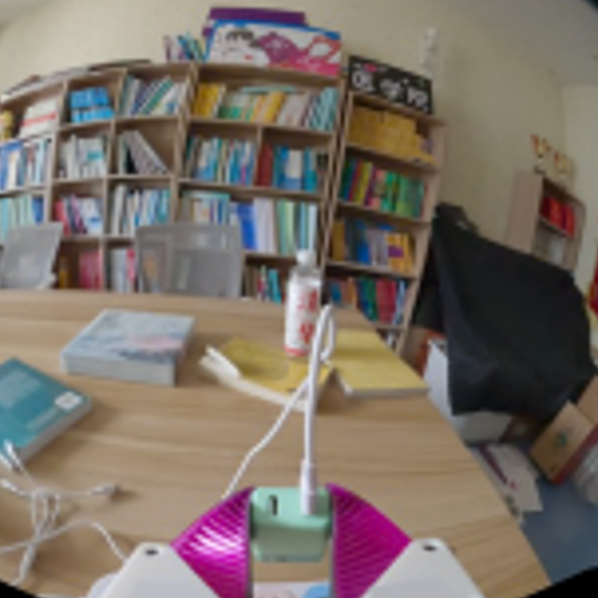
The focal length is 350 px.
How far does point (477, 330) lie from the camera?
5.441 ft

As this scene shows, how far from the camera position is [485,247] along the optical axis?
195.5 cm

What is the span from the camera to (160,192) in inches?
67.38

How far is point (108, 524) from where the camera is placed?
252 millimetres

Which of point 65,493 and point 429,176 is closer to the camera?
point 65,493

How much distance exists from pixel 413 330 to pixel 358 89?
58.97 inches

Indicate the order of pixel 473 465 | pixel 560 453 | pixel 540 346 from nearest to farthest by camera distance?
pixel 473 465
pixel 560 453
pixel 540 346

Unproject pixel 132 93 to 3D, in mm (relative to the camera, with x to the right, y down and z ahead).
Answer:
(-885, -1205, 1503)

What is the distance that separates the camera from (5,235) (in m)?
1.48

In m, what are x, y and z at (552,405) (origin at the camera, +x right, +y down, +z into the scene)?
(1.512, 0.546, 1.552)

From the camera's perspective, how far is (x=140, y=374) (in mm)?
509

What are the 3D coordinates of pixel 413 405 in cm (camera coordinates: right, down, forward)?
(20.9, 18.5, 57.9)

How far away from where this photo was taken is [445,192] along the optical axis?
2.10m

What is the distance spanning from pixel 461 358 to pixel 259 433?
4.898ft

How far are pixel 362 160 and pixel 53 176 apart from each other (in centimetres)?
179.6

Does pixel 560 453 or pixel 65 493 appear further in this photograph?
pixel 560 453

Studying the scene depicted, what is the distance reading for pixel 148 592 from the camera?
2.26 inches

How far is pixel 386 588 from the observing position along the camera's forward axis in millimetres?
64

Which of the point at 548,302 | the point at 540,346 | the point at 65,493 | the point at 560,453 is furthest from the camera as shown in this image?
the point at 548,302

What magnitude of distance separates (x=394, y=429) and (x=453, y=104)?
2.34 meters

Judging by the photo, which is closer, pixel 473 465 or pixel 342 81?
pixel 473 465

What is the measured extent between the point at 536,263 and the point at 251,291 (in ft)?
6.45

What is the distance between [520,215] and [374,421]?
2.35 metres
